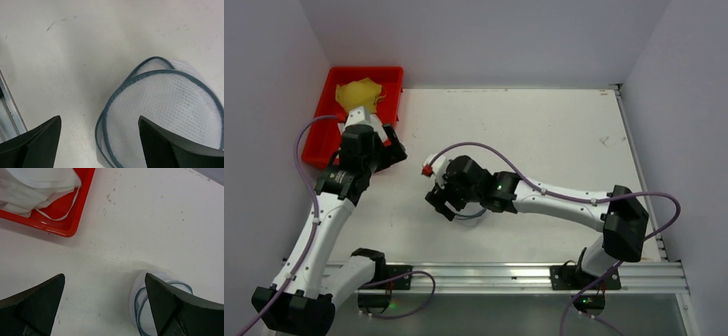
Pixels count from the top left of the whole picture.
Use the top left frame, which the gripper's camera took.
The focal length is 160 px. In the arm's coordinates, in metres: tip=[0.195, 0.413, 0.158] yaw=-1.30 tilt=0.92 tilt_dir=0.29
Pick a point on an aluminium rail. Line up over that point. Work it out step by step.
Aluminium rail: pixel (3, 119)
Where the gripper would land: (101, 108)
Error right in the image ≈ -0.181 m
Error up in the image ≈ -0.020 m
Image right, in the arm's axes = (cos(yaw), sin(yaw)) = (cos(-1.30), sin(-1.30)) = (0.267, -0.964)
Image up, in the arm's axes = (-sin(yaw), cos(yaw)) = (0.964, 0.267)
Move = error right × image right + error up × image up = -0.181 × (0.267, -0.964) + (-0.020) × (0.964, 0.267) = (-0.068, 0.169) m
New position = tip + move = (0.195, 0.413) + (-0.068, 0.169) = (0.127, 0.582) m
Distance to move = √((-0.068)² + 0.169²) = 0.182 m
Lined up already (within 0.02 m)? 0.182 ≥ 0.02, so no
